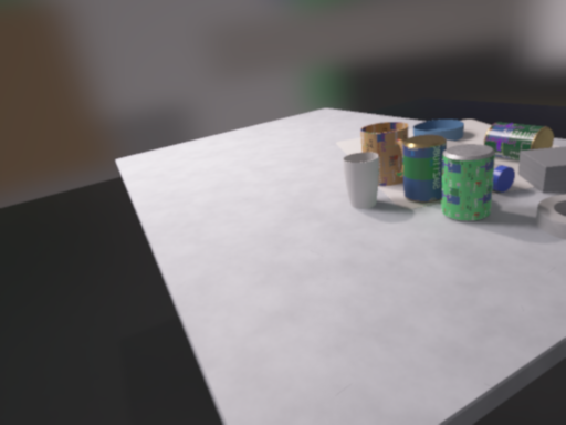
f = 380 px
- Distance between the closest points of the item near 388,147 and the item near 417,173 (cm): 0.7
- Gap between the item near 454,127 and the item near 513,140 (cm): 13.9
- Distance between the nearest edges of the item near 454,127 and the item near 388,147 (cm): 22.2
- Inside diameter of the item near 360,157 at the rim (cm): 6.2
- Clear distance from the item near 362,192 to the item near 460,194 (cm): 11.1
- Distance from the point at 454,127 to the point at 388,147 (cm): 44.0
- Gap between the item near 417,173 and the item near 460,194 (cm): 2.6
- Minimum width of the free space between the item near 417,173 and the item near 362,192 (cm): 4.6
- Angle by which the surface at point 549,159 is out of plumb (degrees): 90
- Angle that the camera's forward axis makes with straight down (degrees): 66
